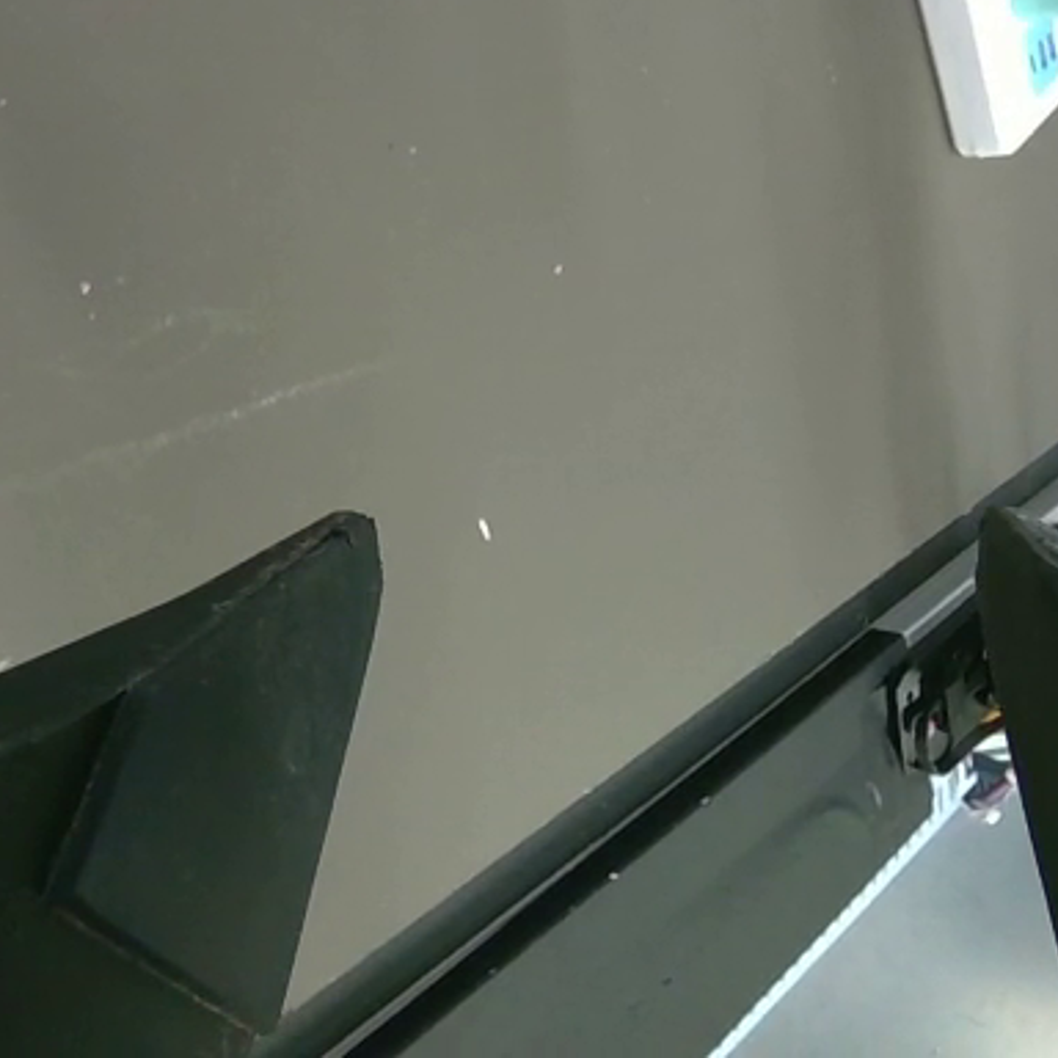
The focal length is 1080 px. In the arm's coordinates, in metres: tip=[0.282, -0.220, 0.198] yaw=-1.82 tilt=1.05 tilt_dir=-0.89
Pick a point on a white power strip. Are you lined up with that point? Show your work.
White power strip: at (1004, 78)
Spot straight below the gripper: (169, 424)
Error right in the image: about 0.369 m
Error up in the image: about 0.131 m
Image right, in the arm's axes = (cos(yaw), sin(yaw)) = (cos(-1.82), sin(-1.82)) = (-0.247, -0.969)
Image up, in the arm's axes = (-sin(yaw), cos(yaw)) = (0.969, -0.247)
Move = error right * image right + error up * image up = 0.369 * (-0.247, -0.969) + 0.131 * (0.969, -0.247) = (0.036, -0.390) m
Target = tip + move = (0.282, -0.220) + (0.036, -0.390) = (0.318, -0.610) m
Length of the move = sqrt(0.036^2 + (-0.390)^2) = 0.392 m
Lined up (within 0.02 m)? 0.392 >= 0.02, so no
